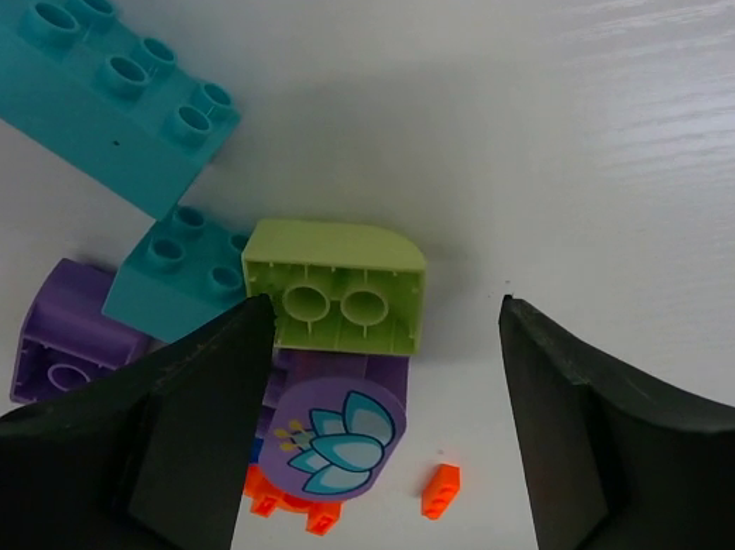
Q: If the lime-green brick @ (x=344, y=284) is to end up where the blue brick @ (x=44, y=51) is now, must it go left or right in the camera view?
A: left
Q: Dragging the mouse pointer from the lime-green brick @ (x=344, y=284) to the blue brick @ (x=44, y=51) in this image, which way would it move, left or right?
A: left
